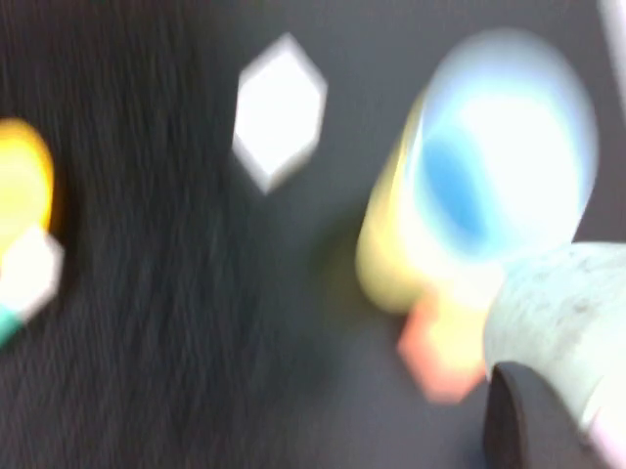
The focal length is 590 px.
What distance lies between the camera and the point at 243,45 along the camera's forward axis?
365mm

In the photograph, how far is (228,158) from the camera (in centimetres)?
35.2

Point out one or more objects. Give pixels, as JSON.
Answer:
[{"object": "blue cup", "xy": [509, 147]}, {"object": "green cup", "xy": [558, 313]}]

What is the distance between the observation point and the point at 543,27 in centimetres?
42.3

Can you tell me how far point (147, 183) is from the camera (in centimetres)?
33.9

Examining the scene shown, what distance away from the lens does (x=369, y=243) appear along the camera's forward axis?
32.6 centimetres

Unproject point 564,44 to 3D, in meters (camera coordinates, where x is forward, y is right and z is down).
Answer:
(0.425, 0.185, -0.141)

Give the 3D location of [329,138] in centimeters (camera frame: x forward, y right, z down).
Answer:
(36.8, 1.5, -6.4)

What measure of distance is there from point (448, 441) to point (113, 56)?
11.85 inches

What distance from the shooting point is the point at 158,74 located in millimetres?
352

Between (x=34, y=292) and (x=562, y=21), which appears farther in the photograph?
(x=562, y=21)

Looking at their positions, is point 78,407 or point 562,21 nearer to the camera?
point 78,407

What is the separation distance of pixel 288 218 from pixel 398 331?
0.314 feet

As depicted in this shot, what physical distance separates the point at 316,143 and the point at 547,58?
185 millimetres

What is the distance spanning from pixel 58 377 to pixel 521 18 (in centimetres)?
37.8

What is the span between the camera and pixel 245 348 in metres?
0.33

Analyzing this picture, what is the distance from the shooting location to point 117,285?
324 millimetres
